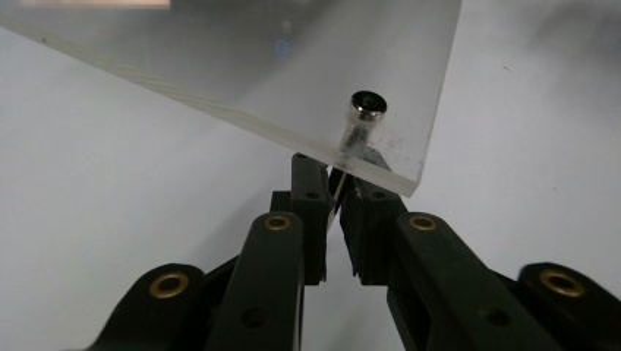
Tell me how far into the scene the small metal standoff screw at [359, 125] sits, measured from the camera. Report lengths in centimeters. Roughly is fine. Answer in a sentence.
The depth of the small metal standoff screw at [359, 125] is 9 cm.
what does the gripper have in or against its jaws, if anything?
its jaws are around the shiny metal fastener that goes through the clear plate.
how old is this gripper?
i can't tell its age from a photo.
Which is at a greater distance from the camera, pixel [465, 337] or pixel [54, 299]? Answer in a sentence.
Between pixel [465, 337] and pixel [54, 299], the greater distance from the camera belongs to pixel [54, 299].
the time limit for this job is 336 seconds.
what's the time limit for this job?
it's 336 seconds.
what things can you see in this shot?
clear plate, shiny metal fastener, black gripper jaws, pale surface
